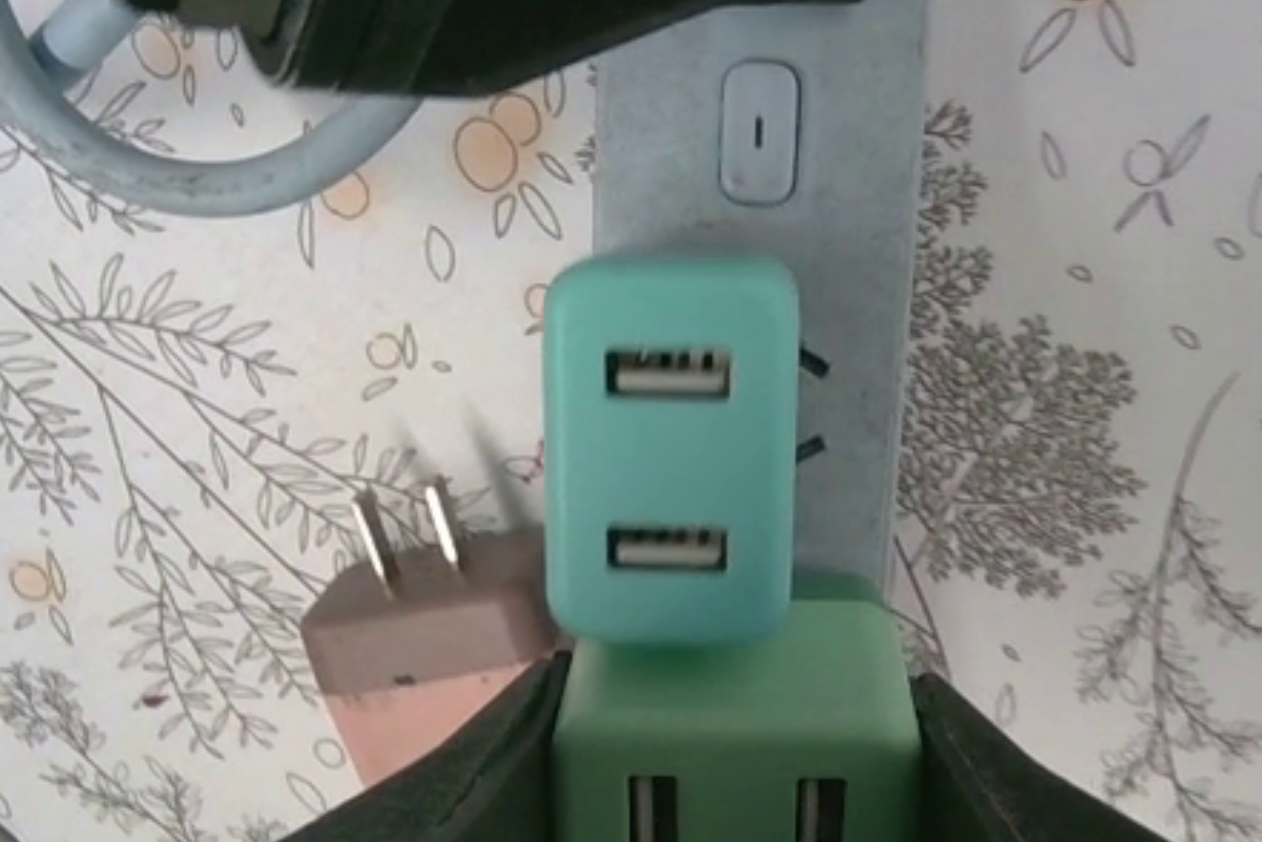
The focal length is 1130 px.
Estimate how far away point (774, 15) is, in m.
0.128
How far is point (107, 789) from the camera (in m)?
0.225
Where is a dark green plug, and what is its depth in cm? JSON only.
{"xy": [736, 820], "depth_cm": 12.0}
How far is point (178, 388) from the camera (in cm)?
19.5
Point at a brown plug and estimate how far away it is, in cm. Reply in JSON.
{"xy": [422, 628], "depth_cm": 18.2}
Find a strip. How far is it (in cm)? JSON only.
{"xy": [842, 147], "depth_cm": 13.3}
